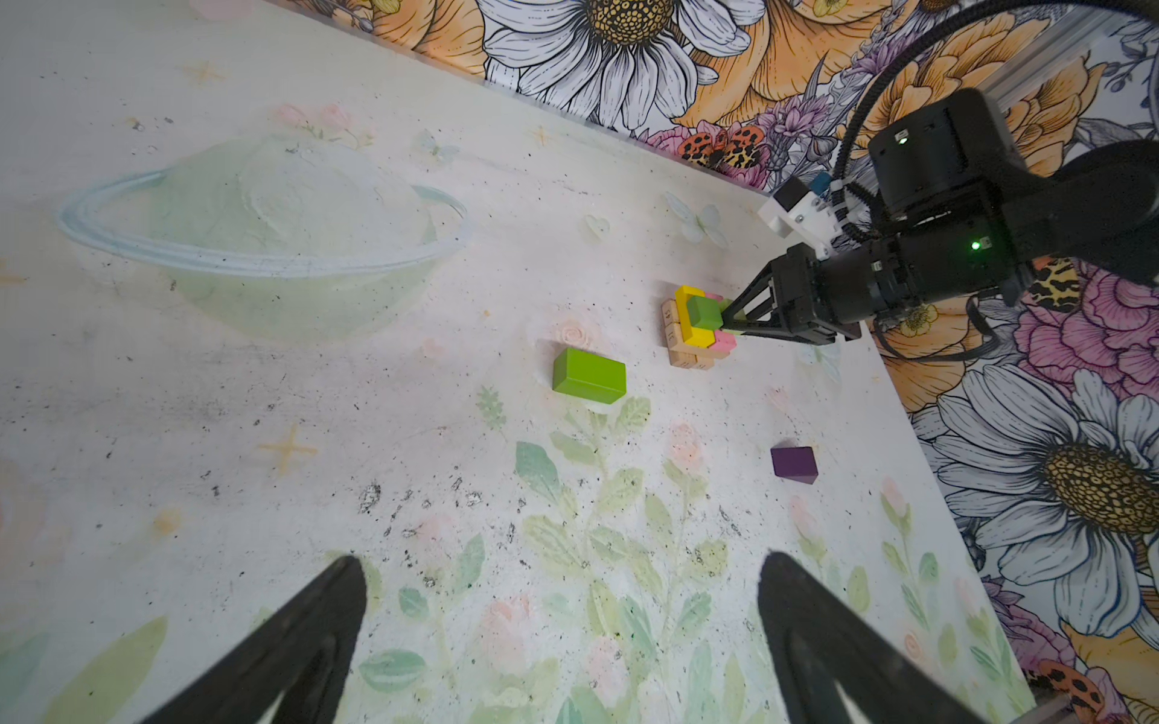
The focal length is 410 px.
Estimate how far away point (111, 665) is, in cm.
19.8
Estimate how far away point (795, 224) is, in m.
0.386
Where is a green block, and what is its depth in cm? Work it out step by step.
Location: (589, 375)
Endpoints: (554, 367), (625, 384)
Apparent size = √((625 − 554)² + (384 − 367)²) = 73 px
Real size ≈ 6.6 cm
Depth = focal length × real size ÷ apparent size = 410 × 6.6 ÷ 73 = 37.1 cm
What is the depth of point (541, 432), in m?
0.346
